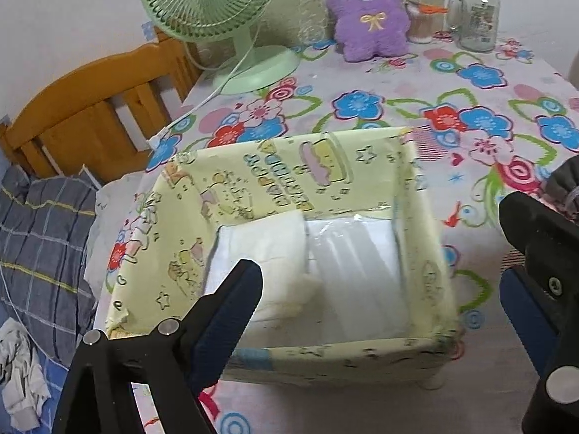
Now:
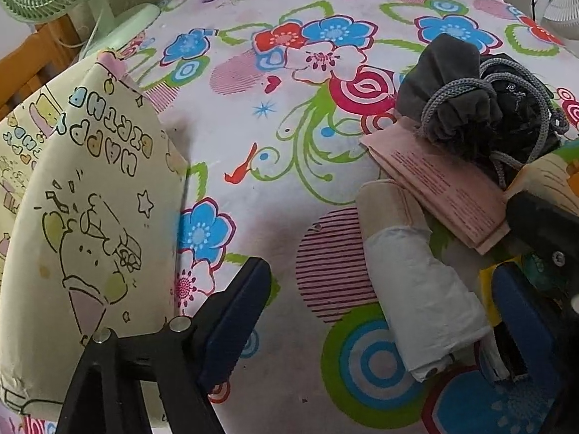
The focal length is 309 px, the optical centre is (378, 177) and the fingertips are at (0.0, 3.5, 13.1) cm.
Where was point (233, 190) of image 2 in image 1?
[451, 231]
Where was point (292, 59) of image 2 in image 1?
[464, 141]
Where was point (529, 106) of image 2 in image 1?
out of view
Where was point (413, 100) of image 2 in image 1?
[558, 189]
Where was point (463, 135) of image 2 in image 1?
out of view
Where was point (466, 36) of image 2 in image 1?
[569, 136]
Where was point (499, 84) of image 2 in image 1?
out of view
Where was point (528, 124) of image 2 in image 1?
out of view
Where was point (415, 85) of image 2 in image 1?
[561, 181]
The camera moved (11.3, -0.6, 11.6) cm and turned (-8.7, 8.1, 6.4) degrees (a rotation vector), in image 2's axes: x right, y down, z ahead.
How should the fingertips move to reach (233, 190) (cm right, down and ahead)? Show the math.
Match in image 1: (451, 231)
Lens distortion: too large to triangulate
Estimated depth ≈ 16.3 cm
Right of the camera ≈ -8.3 cm
Down from the camera ≈ 0.8 cm
From the fingertips = (right, down, depth) - fingertips = (-8.3, 0.8, 16.3) - (0.0, 3.5, 13.1) = (-8.3, -2.7, 3.2) cm
Between the fingers? no
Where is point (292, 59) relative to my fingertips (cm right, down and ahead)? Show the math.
Match in image 1: (464, 141)
Lens distortion: too large to triangulate
Estimated depth ≈ 23.7 cm
Right of the camera ≈ -7.2 cm
Down from the camera ≈ -9.9 cm
From the fingertips = (right, down, depth) - fingertips = (-7.2, -9.9, 23.7) - (0.0, 3.5, 13.1) = (-7.2, -13.4, 10.6) cm
Between the fingers? no
